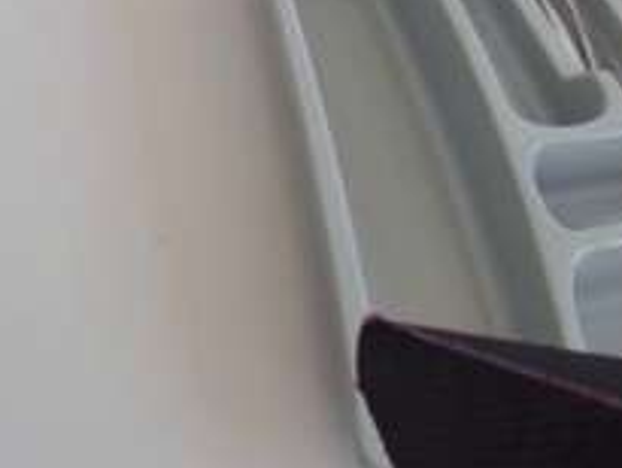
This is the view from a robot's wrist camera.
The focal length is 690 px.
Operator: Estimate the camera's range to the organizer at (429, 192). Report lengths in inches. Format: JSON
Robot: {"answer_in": 12.7}
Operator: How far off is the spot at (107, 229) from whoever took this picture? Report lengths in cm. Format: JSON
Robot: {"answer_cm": 30.5}
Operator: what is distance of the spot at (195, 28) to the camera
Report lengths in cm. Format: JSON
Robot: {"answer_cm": 38.1}
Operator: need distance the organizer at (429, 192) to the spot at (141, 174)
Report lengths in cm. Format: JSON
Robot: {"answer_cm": 13.8}
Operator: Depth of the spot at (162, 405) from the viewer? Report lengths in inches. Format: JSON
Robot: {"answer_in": 10.3}
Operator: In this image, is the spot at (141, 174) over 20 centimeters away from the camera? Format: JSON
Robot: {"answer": true}
